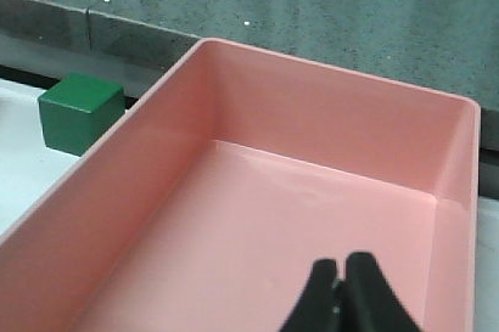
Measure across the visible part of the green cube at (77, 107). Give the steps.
Physical span ≈ 7.0 cm
Edges: (45, 140), (105, 81)
Span in the image = √((105 - 45)² + (140 - 81)²) = 84 px
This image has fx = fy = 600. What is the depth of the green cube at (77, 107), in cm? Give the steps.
Depth = focal length × physical span / span in the image = 600 × 7.0 / 84 = 50.0 cm
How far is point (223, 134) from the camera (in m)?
0.554
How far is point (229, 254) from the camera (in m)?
0.444
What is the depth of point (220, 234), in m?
0.459
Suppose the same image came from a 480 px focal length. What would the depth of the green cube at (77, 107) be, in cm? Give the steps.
Depth = focal length × physical span / span in the image = 480 × 7.0 / 84 = 40.0 cm
